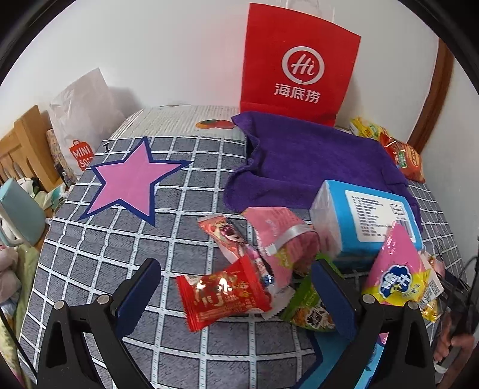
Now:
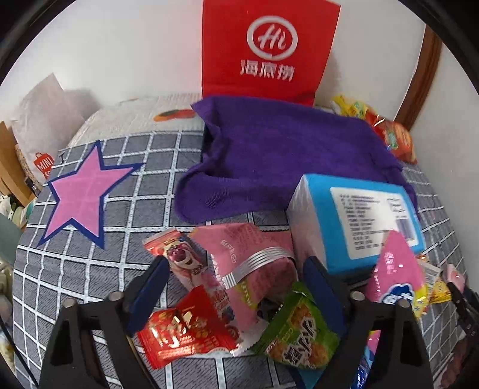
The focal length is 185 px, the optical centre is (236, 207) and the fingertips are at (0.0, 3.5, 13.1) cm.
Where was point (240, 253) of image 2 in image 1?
[280, 228]
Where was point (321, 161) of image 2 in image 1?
[338, 172]
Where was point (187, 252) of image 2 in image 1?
[234, 230]
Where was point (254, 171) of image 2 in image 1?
[284, 177]
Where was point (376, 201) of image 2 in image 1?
[380, 204]
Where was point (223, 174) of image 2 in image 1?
[262, 175]
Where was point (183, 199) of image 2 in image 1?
[232, 191]
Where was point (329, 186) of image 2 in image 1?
[344, 189]
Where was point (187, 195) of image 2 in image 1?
[235, 188]
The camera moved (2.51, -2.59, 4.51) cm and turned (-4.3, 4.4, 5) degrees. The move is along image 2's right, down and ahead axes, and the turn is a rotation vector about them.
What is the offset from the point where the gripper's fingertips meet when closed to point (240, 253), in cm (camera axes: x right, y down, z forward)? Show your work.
Match in image 1: (280, 228)
Lens distortion: small
With the camera's turn undone = (280, 228) rotated by (4.3, -4.4, -5) degrees = (266, 211)
Shift in y = 211 − 253 = -42 px
Pixels from centre = 211 − 207 = 4 px
Depth = (focal length × move down − pixels from centre × move ahead) / shift = (185 × (-2.59) − 4 × 4.51) / (-42) = (-479.15 − 18.04) / (-42) = -497.19 / (-42) = 11.8 cm
Right of the camera = (x − centre x) × depth / focal length = (240 − 236) × 11.8 / 185 = 0.3 cm
Down from the camera = (y − centre y) × depth / focal length = (253 − 207) × 11.8 / 185 = 2.9 cm
From the fingertips = (right, down, depth) − fingertips = (0.3, 2.9, 11.8) − (0.0, 3.5, 13.1) = (0.3, -0.6, -1.3) cm
Between the fingers? yes
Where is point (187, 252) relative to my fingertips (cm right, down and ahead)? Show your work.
Match in image 1: (234, 230)
Lens distortion: small
With the camera's turn undone = (234, 230) rotated by (4.3, -4.4, -5) degrees = (221, 217)
Shift in y = 217 − 252 = -35 px
Pixels from centre = 217 − 207 = 10 px
Depth = (focal length × move down − pixels from centre × move ahead) / shift = (185 × (-2.59) − 10 × 4.51) / (-35) = (-479.15 − 45.1) / (-35) = -524.25 / (-35) = 15.0 cm
Right of the camera ≈ -4.1 cm
Down from the camera ≈ 3.8 cm
From the fingertips = (right, down, depth) − fingertips = (-4.1, 3.8, 15.0) − (0.0, 3.5, 13.1) = (-4.1, 0.3, 1.9) cm
Between the fingers? no
